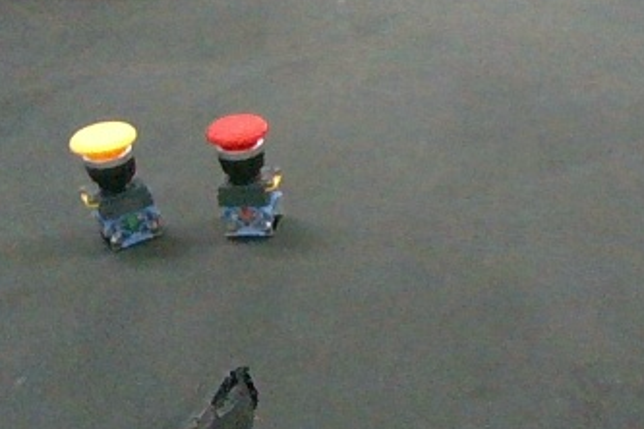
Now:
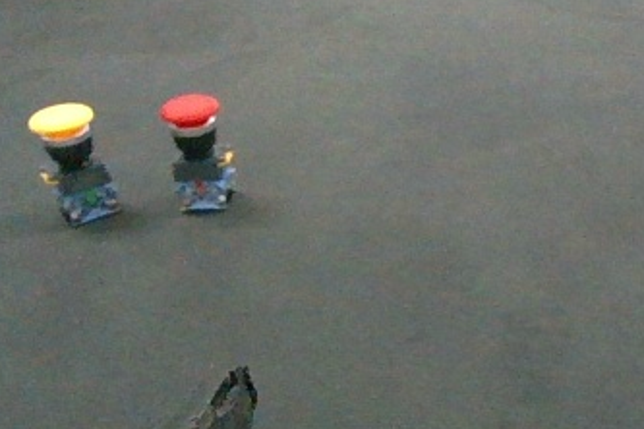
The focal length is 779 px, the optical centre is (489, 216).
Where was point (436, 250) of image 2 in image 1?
[497, 289]
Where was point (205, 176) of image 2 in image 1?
[252, 201]
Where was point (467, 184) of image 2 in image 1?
[527, 214]
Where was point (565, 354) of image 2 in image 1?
[643, 418]
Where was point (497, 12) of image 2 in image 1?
[552, 23]
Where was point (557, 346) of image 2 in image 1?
[634, 408]
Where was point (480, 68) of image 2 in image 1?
[537, 84]
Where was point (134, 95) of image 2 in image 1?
[178, 107]
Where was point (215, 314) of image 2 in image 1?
[261, 357]
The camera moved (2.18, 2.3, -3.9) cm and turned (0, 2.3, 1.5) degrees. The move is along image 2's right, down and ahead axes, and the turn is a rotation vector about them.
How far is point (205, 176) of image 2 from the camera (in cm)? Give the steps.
Same point in image 1: (252, 201)
Lens distortion: small
Corrected for the turn = (252, 201) rotated by (0, -2.3, -1.5) degrees = (217, 208)
Disparity in y = 208 − 176 = 32 px
Pixels from centre = 208 − 216 = -8 px
Depth = (focal length × move down − pixels from centre × move ahead) ÷ disparity = (779 × 2.3 − (-8) × (-3.9)) ÷ 32 = (1791.7 − 31.2) ÷ 32 = 1760.5 ÷ 32 = 55.0 cm
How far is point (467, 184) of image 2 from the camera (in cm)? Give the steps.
Same point in image 1: (527, 214)
Lens distortion: small
Corrected for the turn = (527, 214) rotated by (0, -2.3, -1.5) degrees = (496, 213)
Disparity in x = 496 − 467 = 29 px
Pixels from centre = 496 − 489 = 7 px
Depth = (focal length × move right − pixels from centre × move ahead) ÷ disparity = (779 × 2.18 − 7 × (-3.9)) ÷ 29 = (1698.22 − (-27.3)) ÷ 29 = 1725.52 ÷ 29 = 59.5 cm
